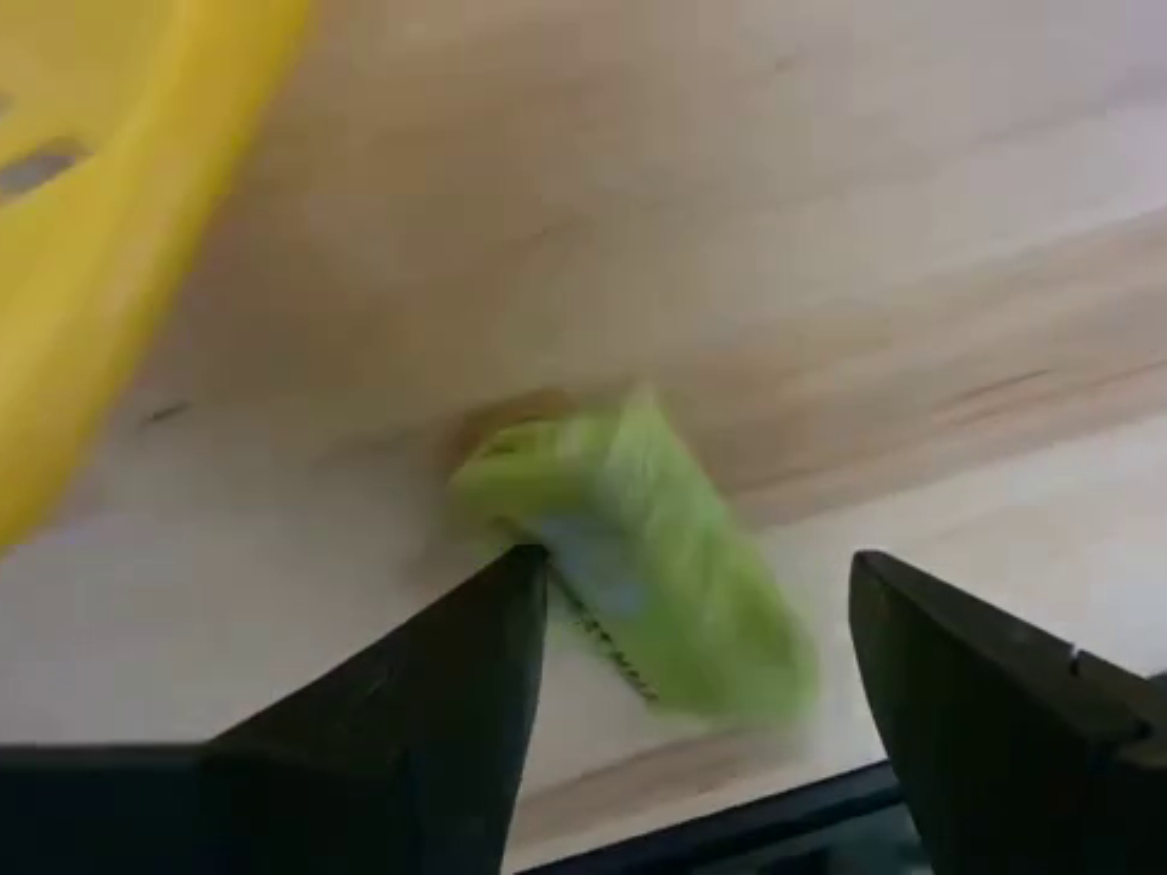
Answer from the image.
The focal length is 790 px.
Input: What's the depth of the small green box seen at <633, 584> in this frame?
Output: 0.110 metres from the camera.
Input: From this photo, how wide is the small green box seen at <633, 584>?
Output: That'd be about 0.029 metres.
